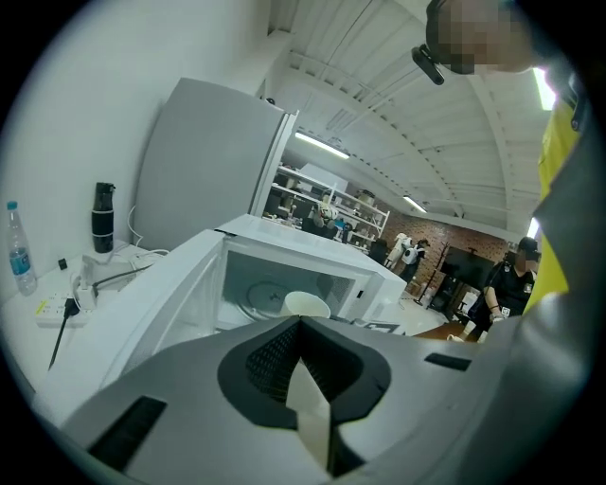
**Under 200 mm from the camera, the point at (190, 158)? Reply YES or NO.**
NO.

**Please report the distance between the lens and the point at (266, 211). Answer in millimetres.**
The camera is 2867 mm from the point at (266, 211).

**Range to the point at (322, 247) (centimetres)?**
It's 36 cm away.

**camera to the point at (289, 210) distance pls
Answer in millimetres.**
I'd say 3058 mm.

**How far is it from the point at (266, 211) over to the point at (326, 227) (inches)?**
60 in or so.

